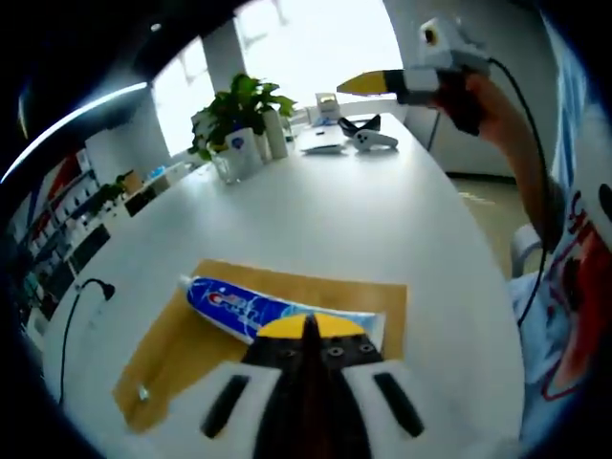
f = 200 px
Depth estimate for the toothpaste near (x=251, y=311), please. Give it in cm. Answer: The depth is 13.3 cm.
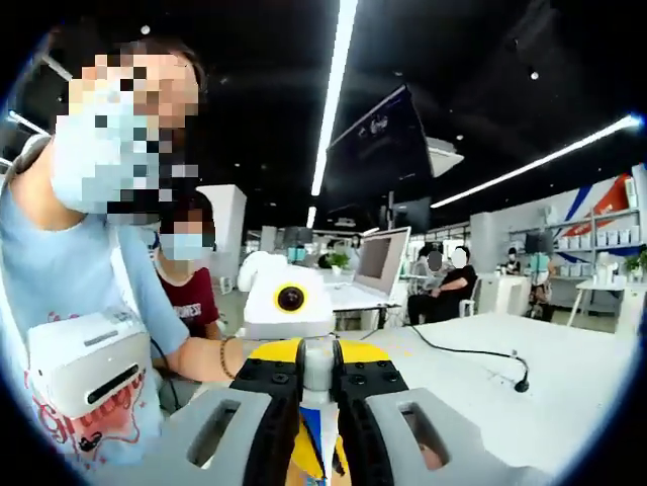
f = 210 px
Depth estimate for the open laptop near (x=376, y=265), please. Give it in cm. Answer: The depth is 78.5 cm.
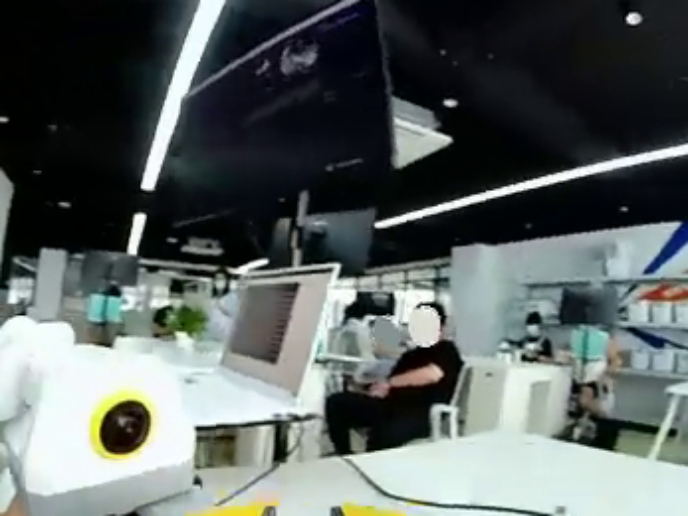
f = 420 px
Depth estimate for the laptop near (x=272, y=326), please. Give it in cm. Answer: The depth is 77.8 cm.
